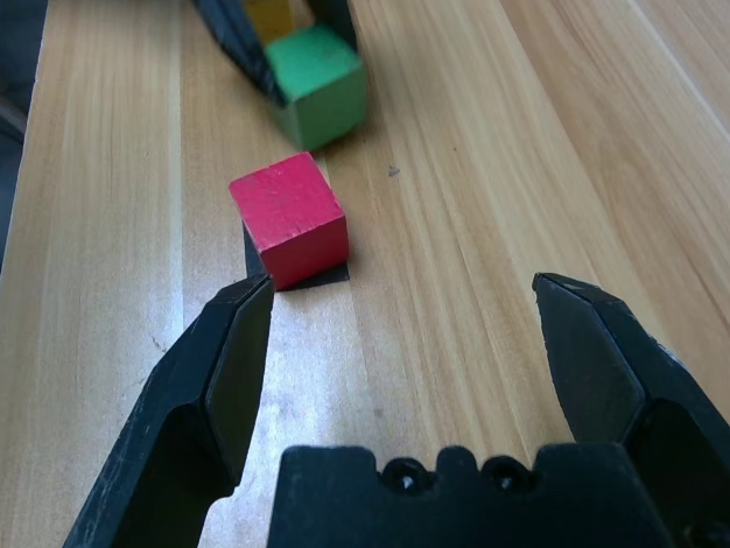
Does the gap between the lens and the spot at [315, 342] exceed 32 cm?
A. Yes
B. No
B
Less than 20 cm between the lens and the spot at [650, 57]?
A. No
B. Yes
A
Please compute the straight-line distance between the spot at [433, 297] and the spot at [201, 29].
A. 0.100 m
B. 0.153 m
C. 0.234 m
C
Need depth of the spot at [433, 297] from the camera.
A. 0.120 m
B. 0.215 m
B
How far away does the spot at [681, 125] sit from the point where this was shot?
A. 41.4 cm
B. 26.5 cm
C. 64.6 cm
B
